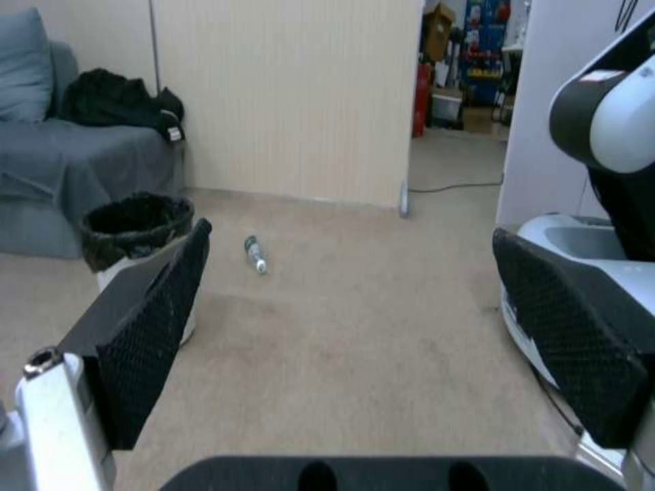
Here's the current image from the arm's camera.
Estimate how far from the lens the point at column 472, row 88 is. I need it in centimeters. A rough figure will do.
about 617cm
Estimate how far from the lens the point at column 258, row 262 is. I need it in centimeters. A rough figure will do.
about 116cm
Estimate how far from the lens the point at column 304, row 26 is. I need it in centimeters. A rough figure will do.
about 161cm
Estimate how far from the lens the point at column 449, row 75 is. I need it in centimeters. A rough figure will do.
about 586cm
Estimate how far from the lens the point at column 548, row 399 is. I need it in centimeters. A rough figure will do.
about 76cm
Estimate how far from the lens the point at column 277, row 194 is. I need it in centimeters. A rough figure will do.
about 185cm
